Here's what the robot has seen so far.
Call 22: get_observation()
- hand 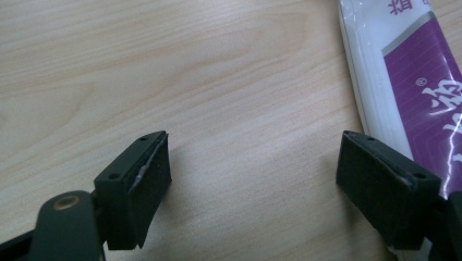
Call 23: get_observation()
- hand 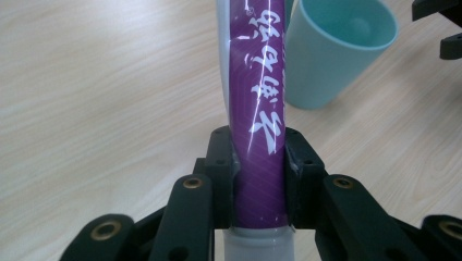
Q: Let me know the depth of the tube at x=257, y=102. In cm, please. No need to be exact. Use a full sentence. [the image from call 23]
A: The tube at x=257, y=102 is at a depth of 9 cm.
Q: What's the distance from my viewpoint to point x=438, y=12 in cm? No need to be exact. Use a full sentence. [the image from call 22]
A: Looking through the camera, point x=438, y=12 is about 14 cm away.
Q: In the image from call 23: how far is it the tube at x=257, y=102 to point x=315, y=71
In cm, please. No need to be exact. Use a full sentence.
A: Between the tube at x=257, y=102 and point x=315, y=71, the distance is 15 cm.
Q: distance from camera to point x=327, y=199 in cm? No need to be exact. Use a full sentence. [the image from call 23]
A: Looking through the camera, point x=327, y=199 is about 7 cm away.
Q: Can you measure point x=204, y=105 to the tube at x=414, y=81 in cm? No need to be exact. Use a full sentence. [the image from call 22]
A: The tube at x=414, y=81 lies at a distance from point x=204, y=105 of about 11 cm.
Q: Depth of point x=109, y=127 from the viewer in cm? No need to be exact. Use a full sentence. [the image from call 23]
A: The z-distance from the camera to point x=109, y=127 is 23 cm.
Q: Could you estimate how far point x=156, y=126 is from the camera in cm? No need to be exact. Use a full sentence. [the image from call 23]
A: From the lens, point x=156, y=126 is about 24 cm away.
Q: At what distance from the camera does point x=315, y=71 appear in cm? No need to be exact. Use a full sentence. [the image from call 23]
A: As far as I can tell, point x=315, y=71 is 21 cm from the camera.
